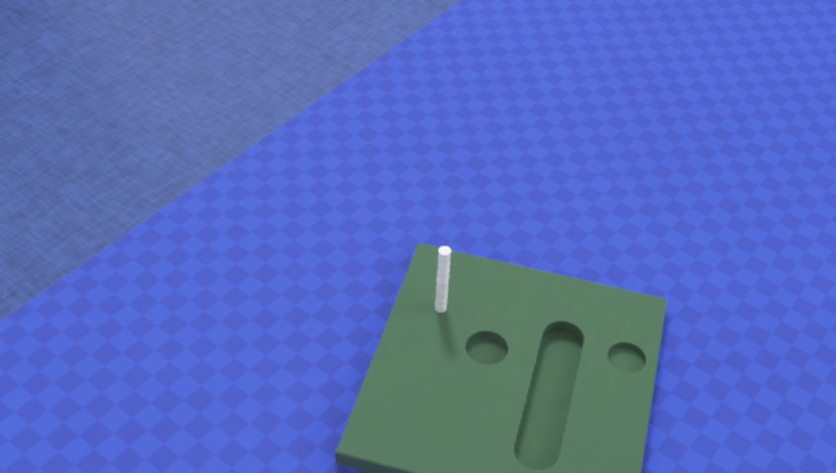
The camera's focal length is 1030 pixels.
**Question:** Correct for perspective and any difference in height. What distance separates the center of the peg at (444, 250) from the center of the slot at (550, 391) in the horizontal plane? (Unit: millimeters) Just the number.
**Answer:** 67

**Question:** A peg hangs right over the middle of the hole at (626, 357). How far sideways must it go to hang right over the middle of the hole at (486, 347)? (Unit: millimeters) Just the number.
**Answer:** 64

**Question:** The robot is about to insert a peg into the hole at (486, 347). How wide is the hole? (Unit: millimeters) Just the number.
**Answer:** 20

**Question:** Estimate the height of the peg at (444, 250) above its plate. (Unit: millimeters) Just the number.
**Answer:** 40

